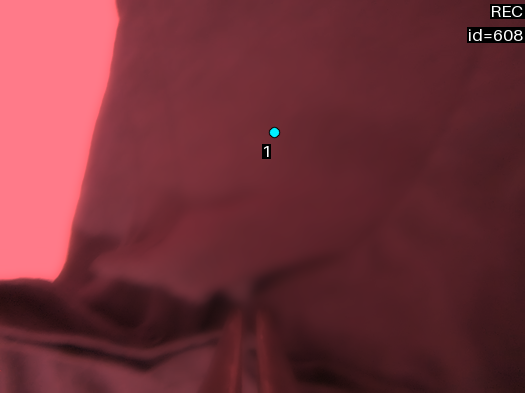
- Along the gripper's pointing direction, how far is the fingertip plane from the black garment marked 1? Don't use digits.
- Five centimetres
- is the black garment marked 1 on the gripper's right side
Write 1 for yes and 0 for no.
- 1
